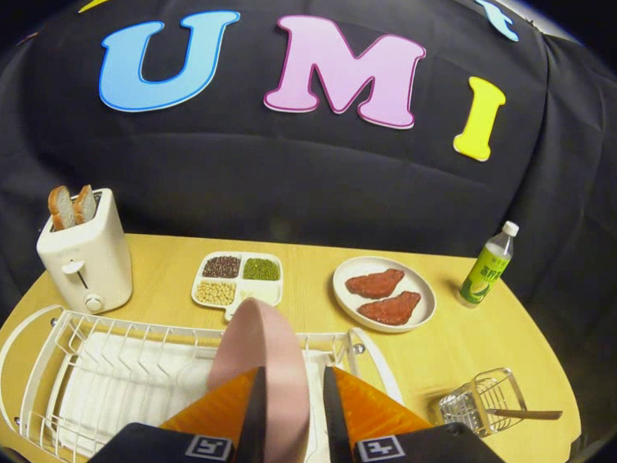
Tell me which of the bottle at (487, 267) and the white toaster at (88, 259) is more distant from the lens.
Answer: the bottle
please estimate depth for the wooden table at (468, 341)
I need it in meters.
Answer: 0.375 meters
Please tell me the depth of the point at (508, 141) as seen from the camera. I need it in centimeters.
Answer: 60.2 centimeters
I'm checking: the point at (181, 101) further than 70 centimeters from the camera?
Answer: no
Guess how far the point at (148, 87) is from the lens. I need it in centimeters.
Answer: 38.4 centimeters
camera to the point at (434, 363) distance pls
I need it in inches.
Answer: 13.0 inches
